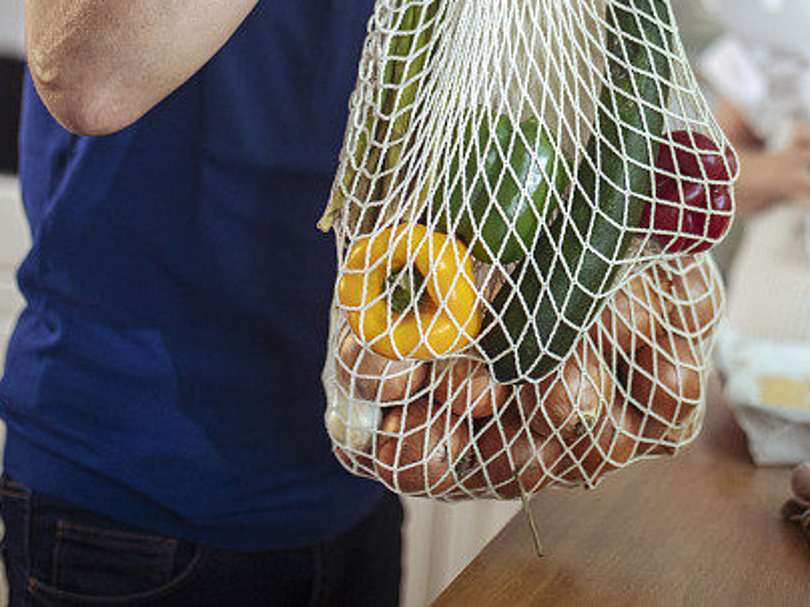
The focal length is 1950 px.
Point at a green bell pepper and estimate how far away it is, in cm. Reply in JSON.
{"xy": [504, 189], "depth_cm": 144.1}
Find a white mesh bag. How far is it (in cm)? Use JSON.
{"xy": [522, 191], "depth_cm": 143.8}
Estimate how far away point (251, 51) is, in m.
1.834
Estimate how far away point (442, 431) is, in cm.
144.9
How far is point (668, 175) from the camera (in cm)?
145.0
